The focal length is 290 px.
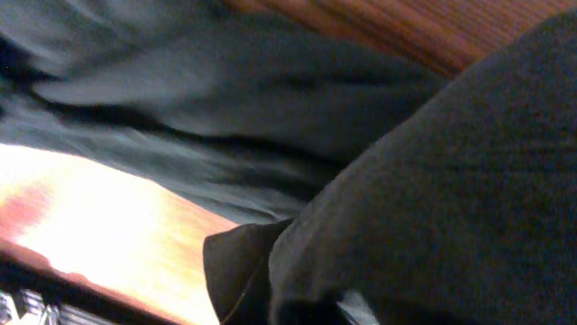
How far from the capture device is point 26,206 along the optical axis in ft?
0.827

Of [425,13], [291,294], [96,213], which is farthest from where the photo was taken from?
[96,213]

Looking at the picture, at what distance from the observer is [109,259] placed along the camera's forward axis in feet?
0.894

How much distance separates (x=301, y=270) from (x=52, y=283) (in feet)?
1.181

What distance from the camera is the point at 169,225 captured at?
0.754 feet

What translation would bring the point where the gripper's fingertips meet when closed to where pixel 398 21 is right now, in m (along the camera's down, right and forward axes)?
(-0.097, 0.050, 0.033)

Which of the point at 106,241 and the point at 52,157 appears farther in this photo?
the point at 106,241

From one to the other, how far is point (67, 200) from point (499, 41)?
1.002 ft

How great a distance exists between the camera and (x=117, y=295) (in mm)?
308

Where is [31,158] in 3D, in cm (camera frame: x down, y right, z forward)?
(-0.2, -19.2, 21.9)

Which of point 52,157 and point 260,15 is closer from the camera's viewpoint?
point 260,15

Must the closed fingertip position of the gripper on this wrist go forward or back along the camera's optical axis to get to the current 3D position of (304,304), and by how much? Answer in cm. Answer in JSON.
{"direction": "back", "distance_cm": 3.3}

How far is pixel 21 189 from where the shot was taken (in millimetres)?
240

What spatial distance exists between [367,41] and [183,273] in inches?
9.45

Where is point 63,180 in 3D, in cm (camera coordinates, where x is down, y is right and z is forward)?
(1.4, -17.2, 22.4)

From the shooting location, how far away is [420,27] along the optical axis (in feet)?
0.420

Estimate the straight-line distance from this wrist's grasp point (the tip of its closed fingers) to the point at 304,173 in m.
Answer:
0.073

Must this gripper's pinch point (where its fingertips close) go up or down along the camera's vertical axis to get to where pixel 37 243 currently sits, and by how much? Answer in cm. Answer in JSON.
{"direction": "down", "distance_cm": 4.4}

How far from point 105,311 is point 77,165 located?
0.628 feet

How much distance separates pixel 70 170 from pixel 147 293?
0.150 m

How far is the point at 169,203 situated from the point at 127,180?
0.113 ft

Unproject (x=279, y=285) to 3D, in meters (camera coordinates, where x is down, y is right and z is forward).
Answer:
(0.030, -0.002, 0.070)

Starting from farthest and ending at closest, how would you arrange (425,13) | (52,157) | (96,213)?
1. (96,213)
2. (52,157)
3. (425,13)

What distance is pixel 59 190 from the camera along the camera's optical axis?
0.232 m

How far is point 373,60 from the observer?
0.129 metres

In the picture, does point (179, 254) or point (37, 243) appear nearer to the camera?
point (179, 254)

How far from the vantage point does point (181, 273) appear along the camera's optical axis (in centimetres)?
26.3
